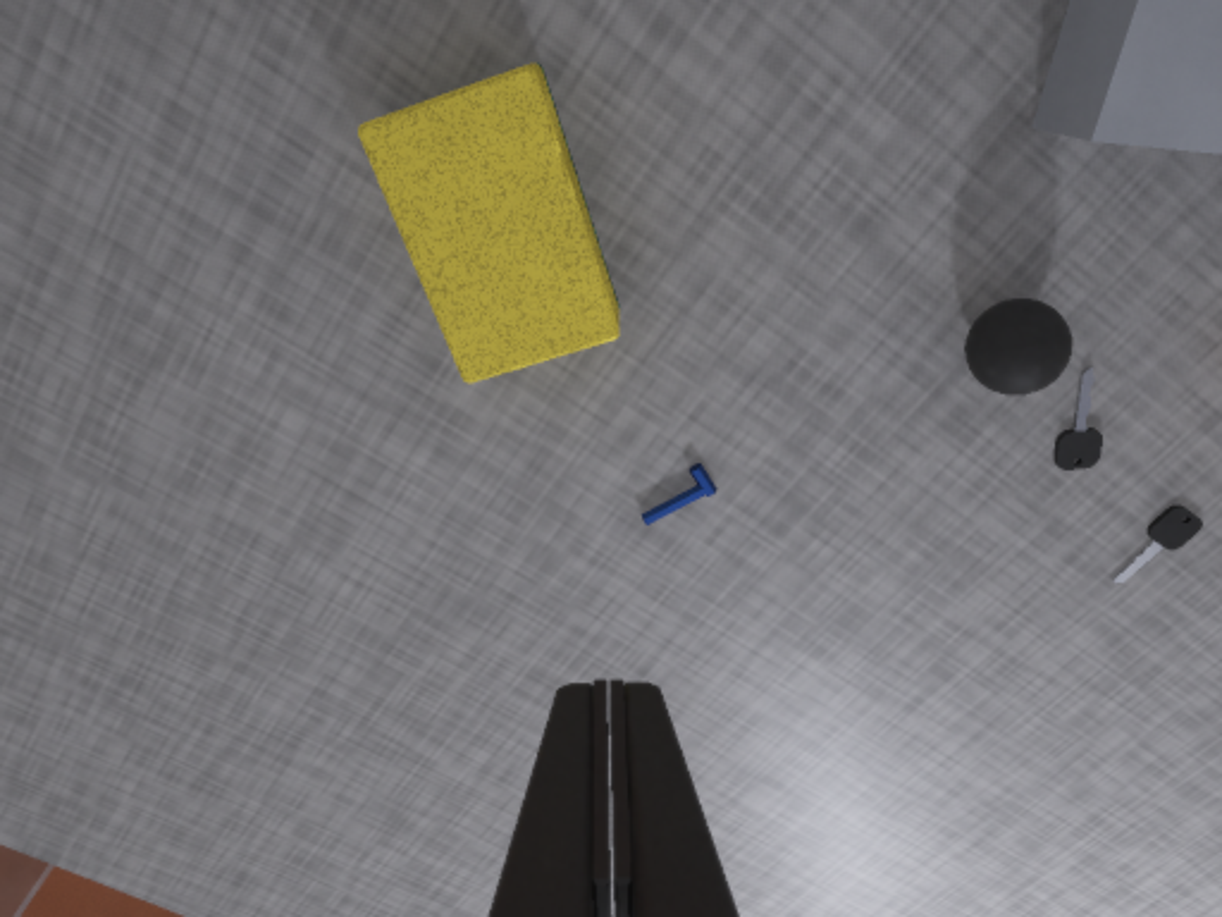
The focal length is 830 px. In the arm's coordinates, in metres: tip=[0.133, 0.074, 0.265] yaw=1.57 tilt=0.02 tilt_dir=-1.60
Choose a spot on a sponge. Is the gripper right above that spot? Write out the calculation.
Sponge: pixel (495, 223)
Spot straight below the gripper: (613, 245)
Error right in the image: about -0.046 m
Error up in the image: about 0.018 m
Image right, in the arm's axes = (cos(yaw), sin(yaw)) = (cos(1.57), sin(1.57)) = (0.001, 1.000)
Image up, in the arm's axes = (-sin(yaw), cos(yaw)) = (-1.000, 0.001)
Move = error right * image right + error up * image up = -0.046 * (0.001, 1.000) + 0.018 * (-1.000, 0.001) = (-0.018, -0.046) m
Target = tip + move = (0.133, 0.074) + (-0.018, -0.046) = (0.115, 0.028) m
Length of the move = sqrt((-0.018)^2 + (-0.046)^2) = 0.049 m
Lined up (within 0.02 m)? 0.049 >= 0.02, so no
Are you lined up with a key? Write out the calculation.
Key: pixel (1079, 435)
Spot straight below the gripper: (613, 245)
Error right in the image: about 0.227 m
Error up in the image: about -0.096 m
Image right, in the arm's axes = (cos(yaw), sin(yaw)) = (cos(1.57), sin(1.57)) = (0.001, 1.000)
Image up, in the arm's axes = (-sin(yaw), cos(yaw)) = (-1.000, 0.001)
Move = error right * image right + error up * image up = 0.227 * (0.001, 1.000) + (-0.096) * (-1.000, 0.001) = (0.096, 0.227) m
Target = tip + move = (0.133, 0.074) + (0.096, 0.227) = (0.229, 0.301) m
Length of the move = sqrt(0.096^2 + 0.227^2) = 0.246 m
Lined up (within 0.02 m)? 0.246 >= 0.02, so no
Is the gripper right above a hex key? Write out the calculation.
Hex key: pixel (686, 497)
Spot straight below the gripper: (613, 245)
Error right in the image: about 0.035 m
Error up in the image: about -0.126 m
Image right, in the arm's axes = (cos(yaw), sin(yaw)) = (cos(1.57), sin(1.57)) = (0.001, 1.000)
Image up, in the arm's axes = (-sin(yaw), cos(yaw)) = (-1.000, 0.001)
Move = error right * image right + error up * image up = 0.035 * (0.001, 1.000) + (-0.126) * (-1.000, 0.001) = (0.126, 0.035) m
Target = tip + move = (0.133, 0.074) + (0.126, 0.035) = (0.259, 0.109) m
Length of the move = sqrt(0.126^2 + 0.035^2) = 0.131 m
Lined up (within 0.02 m)? 0.131 >= 0.02, so no
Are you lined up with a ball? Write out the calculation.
Ball: pixel (1017, 347)
Spot straight below the gripper: (613, 245)
Error right in the image: about 0.170 m
Error up in the image: about -0.037 m
Image right, in the arm's axes = (cos(yaw), sin(yaw)) = (cos(1.57), sin(1.57)) = (0.001, 1.000)
Image up, in the arm's axes = (-sin(yaw), cos(yaw)) = (-1.000, 0.001)
Move = error right * image right + error up * image up = 0.170 * (0.001, 1.000) + (-0.037) * (-1.000, 0.001) = (0.037, 0.170) m
Target = tip + move = (0.133, 0.074) + (0.037, 0.170) = (0.170, 0.244) m
Length of the move = sqrt(0.037^2 + 0.170^2) = 0.174 m
Lined up (within 0.02 m)? 0.174 >= 0.02, so no
